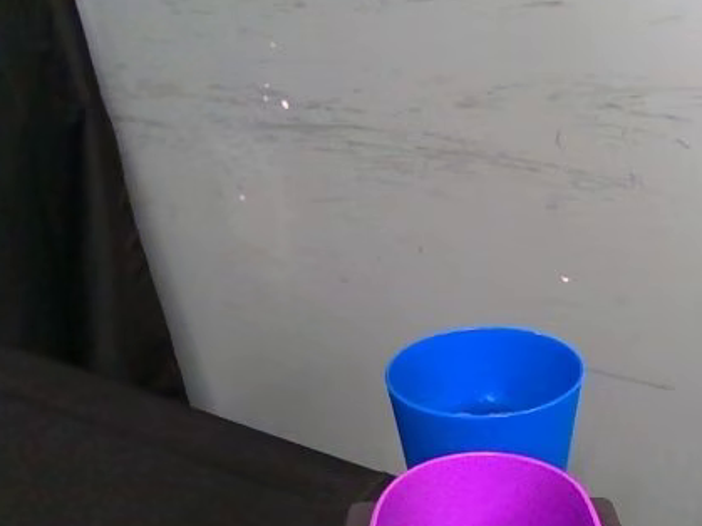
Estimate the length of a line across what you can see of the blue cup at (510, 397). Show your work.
True size ~ 5.7 cm
Edges: (389, 396), (578, 398)
Size in the image = sqrt((578 - 389)**2 + (398 - 396)**2) = 189 px
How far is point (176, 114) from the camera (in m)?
0.788
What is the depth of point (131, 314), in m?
0.880
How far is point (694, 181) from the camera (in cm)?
52.1
